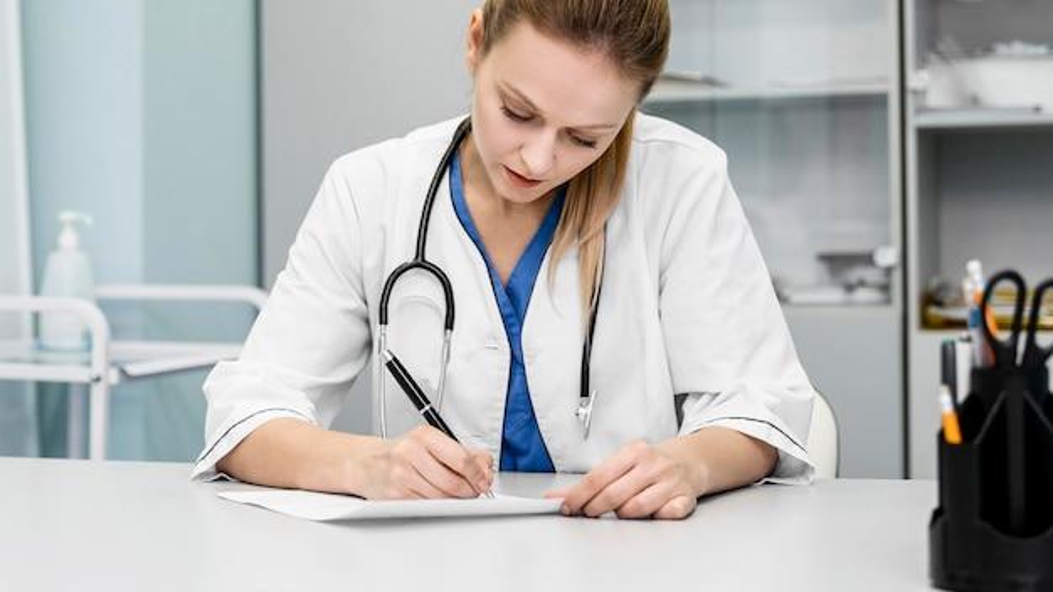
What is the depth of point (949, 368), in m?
0.83
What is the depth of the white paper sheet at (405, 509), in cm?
106.1
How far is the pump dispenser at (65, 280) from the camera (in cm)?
222.9
